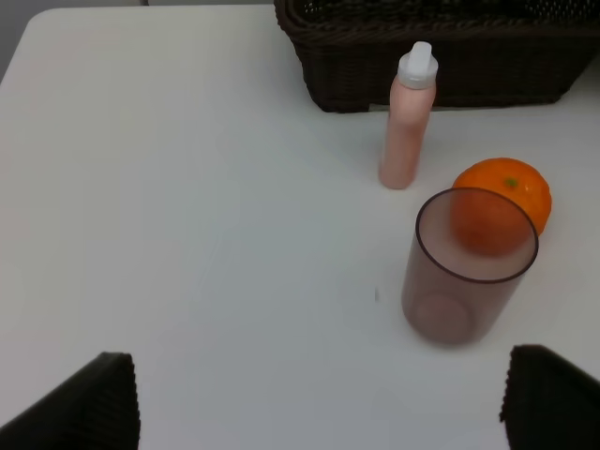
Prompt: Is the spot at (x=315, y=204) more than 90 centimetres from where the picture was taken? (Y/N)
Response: N

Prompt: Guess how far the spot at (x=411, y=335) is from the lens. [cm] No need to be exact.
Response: 41 centimetres

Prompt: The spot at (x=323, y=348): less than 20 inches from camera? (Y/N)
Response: Y

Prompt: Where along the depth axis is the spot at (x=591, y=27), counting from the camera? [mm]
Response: 445 millimetres

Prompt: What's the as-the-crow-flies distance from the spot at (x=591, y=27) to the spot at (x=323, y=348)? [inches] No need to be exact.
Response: 13 inches

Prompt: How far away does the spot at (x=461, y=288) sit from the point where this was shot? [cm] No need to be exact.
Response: 32 centimetres

